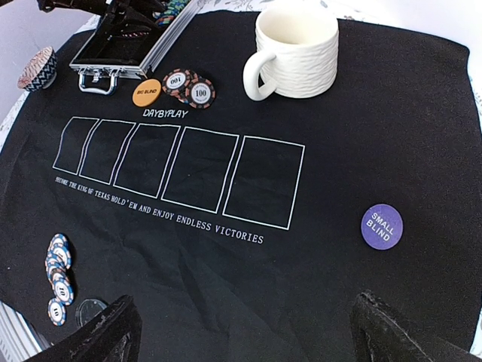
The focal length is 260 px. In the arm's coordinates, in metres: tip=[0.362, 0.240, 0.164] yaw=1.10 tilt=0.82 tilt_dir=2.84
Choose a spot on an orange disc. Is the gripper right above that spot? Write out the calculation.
Orange disc: at (147, 90)
Going straight down, the gripper lands at: (273, 287)
Offset right in the picture ≈ -0.166 m
Offset up in the picture ≈ 0.266 m
Picture right, in the arm's axes = (cos(yaw), sin(yaw)) = (cos(1.10), sin(1.10)) = (0.454, 0.891)
Picture up, in the arm's axes = (-sin(yaw), cos(yaw)) = (-0.891, 0.454)
Move = offset right · picture right + offset up · picture up = -0.166 · (0.454, 0.891) + 0.266 · (-0.891, 0.454) = (-0.312, -0.027) m
Target = tip + move = (0.362, 0.240) + (-0.312, -0.027) = (0.050, 0.213) m
Distance to move = √((-0.312)² + (-0.027)²) = 0.313 m
Lined up (within 0.02 m)? 0.313 ≥ 0.02, so no
